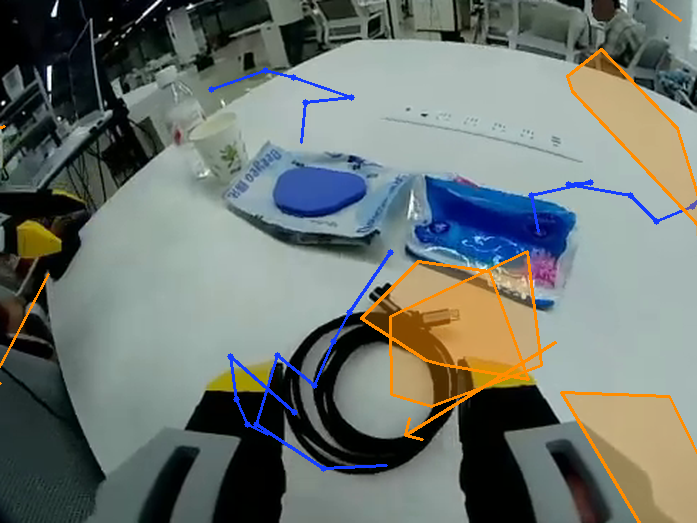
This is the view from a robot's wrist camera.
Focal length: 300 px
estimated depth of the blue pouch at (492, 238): 21.9 centimetres
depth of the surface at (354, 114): 44.1 centimetres
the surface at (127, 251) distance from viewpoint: 33.7 centimetres
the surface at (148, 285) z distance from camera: 28.5 centimetres
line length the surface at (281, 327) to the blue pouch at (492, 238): 17.9 centimetres
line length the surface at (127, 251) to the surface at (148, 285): 10.6 centimetres
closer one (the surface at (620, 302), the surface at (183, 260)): The surface at (620, 302)
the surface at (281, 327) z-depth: 22.6 centimetres
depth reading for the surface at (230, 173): 36.3 centimetres
